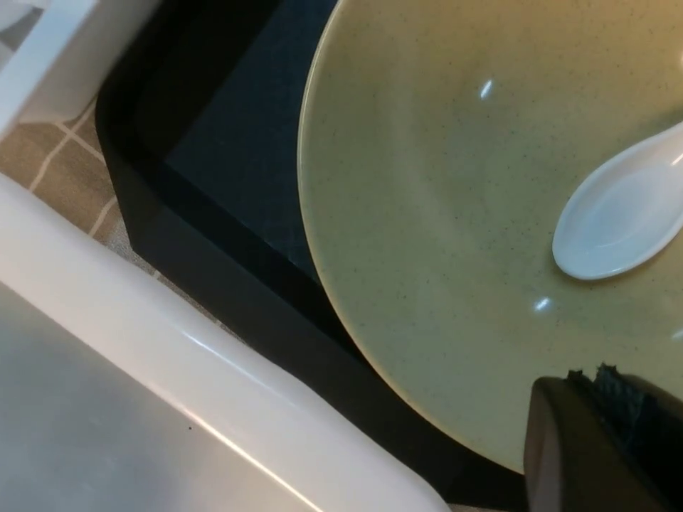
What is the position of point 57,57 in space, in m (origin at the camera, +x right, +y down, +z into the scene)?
(-0.101, -0.071, 0.231)

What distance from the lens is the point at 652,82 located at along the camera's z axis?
27.2 cm

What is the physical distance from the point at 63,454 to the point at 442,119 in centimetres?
24.0

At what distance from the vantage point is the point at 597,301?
0.891 ft

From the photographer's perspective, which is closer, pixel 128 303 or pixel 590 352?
pixel 128 303

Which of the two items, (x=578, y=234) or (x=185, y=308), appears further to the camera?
(x=578, y=234)

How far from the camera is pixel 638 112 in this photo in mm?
277

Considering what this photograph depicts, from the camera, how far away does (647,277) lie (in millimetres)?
268

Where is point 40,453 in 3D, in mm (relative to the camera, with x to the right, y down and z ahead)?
(-148, 97, 316)

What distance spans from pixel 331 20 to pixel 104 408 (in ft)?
0.695

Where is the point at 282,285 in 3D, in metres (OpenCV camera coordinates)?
(-0.026, 0.013, 0.289)

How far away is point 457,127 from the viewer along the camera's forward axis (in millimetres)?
274

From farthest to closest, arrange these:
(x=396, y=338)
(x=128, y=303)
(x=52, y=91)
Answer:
(x=52, y=91)
(x=396, y=338)
(x=128, y=303)

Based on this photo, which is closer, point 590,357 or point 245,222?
point 590,357

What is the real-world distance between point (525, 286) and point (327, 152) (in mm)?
108

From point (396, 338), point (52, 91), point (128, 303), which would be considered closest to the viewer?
point (128, 303)

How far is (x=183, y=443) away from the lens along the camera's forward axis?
30.8cm

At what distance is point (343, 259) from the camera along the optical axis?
0.746 ft

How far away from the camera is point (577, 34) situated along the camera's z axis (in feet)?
0.870

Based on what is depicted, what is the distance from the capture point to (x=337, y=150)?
23.2cm

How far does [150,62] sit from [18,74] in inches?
3.55

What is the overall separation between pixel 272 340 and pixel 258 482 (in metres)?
0.074

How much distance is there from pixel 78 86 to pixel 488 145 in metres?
0.185
